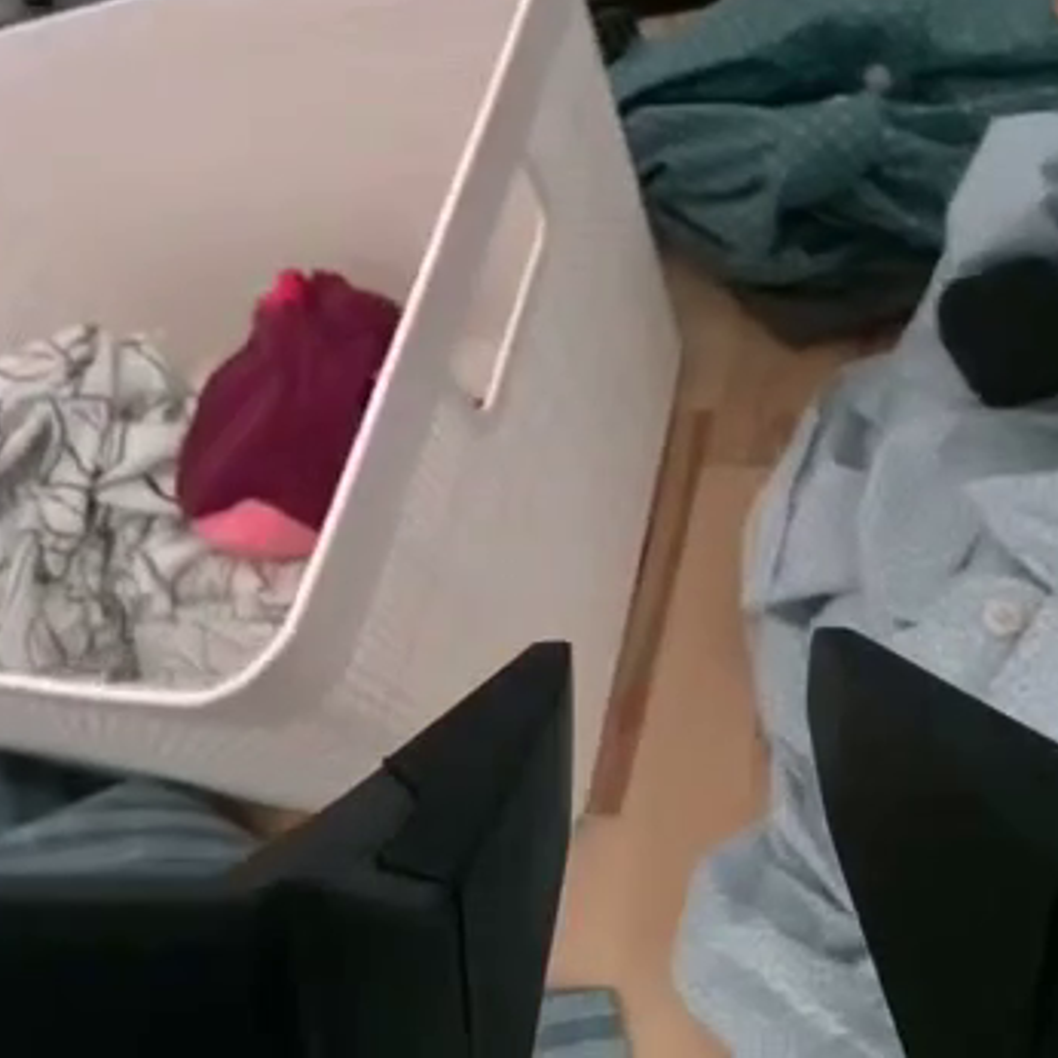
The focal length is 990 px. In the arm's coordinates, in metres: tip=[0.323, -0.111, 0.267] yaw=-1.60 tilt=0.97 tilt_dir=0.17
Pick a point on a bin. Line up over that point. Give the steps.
Bin: pixel (307, 111)
Where the gripper would land: (854, 1000)
Error right in the image: about -0.174 m
Error up in the image: about 0.339 m
Image right, in the arm's axes = (cos(yaw), sin(yaw)) = (cos(-1.60), sin(-1.60)) = (-0.029, -1.000)
Image up, in the arm's axes = (-sin(yaw), cos(yaw)) = (1.000, -0.029)
Move = error right * image right + error up * image up = -0.174 * (-0.029, -1.000) + 0.339 * (1.000, -0.029) = (0.344, 0.164) m
Target = tip + move = (0.323, -0.111) + (0.344, 0.164) = (0.667, 0.053) m
Length of the move = sqrt(0.344^2 + 0.164^2) = 0.381 m
Lined up to begin with (within 0.02 m)? 0.381 >= 0.02, so no
